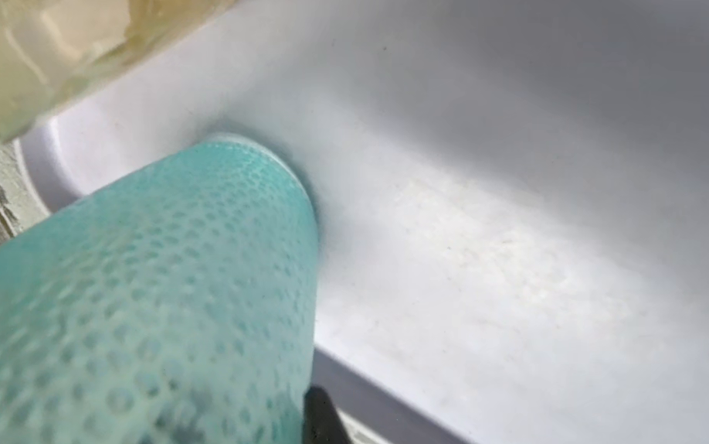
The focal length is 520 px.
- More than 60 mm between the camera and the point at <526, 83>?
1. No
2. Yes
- 2. Yes
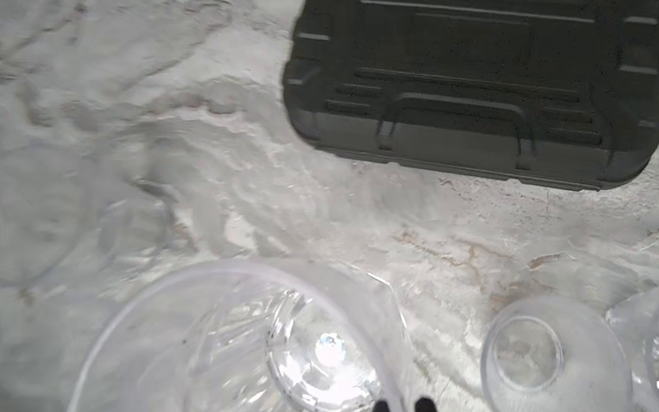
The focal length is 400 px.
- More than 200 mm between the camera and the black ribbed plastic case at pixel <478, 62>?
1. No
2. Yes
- 2. Yes
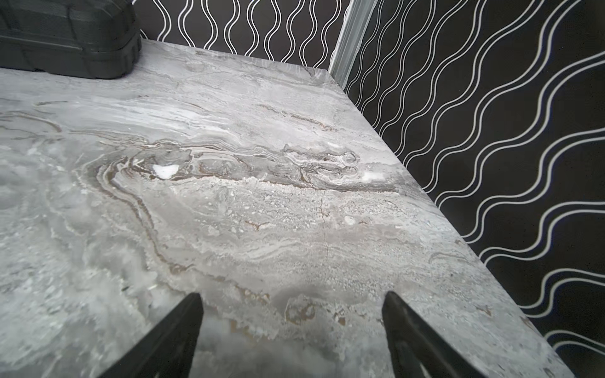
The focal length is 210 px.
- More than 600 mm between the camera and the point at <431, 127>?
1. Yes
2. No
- 2. No
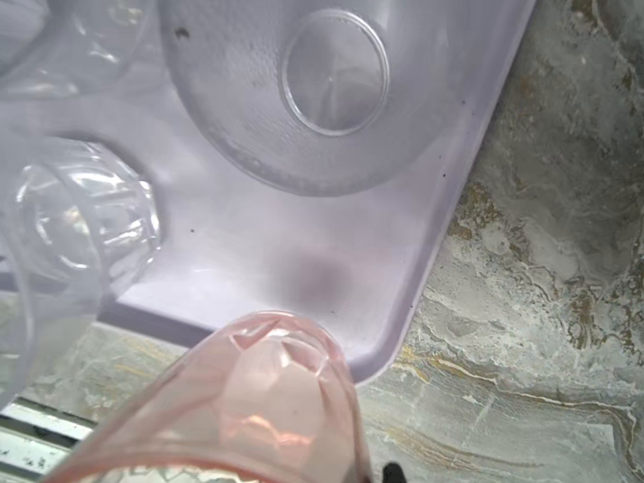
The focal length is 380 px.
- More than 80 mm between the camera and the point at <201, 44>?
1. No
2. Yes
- 2. Yes
